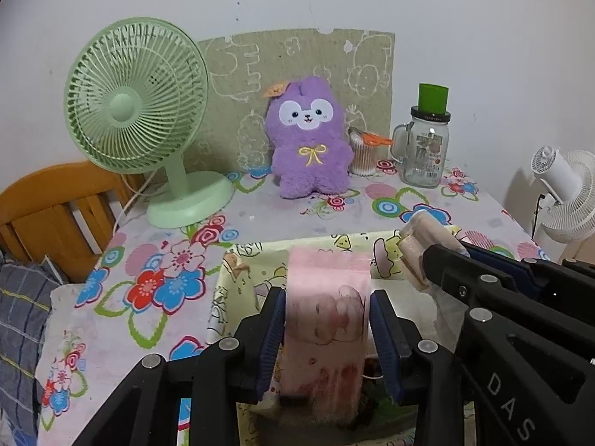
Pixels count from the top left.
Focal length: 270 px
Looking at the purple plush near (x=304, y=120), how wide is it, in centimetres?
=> 11.9 centimetres
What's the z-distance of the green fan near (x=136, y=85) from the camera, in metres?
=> 0.215 metres
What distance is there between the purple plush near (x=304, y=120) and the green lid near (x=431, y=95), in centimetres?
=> 21.4 centimetres
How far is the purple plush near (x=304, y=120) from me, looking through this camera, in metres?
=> 0.405 metres
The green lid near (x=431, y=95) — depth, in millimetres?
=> 372 millimetres
